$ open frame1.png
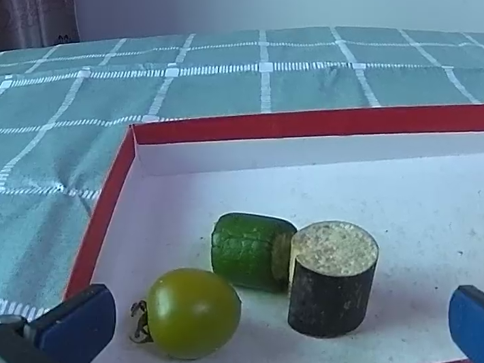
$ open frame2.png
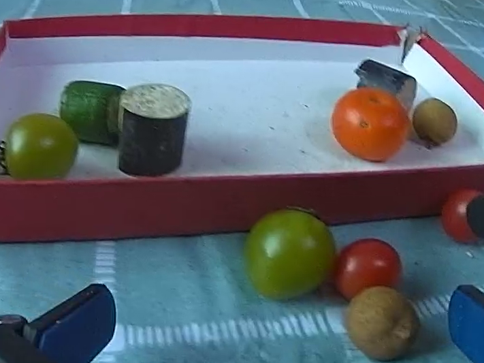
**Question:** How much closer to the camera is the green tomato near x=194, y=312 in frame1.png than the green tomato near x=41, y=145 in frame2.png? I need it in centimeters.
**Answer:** 3.2 cm

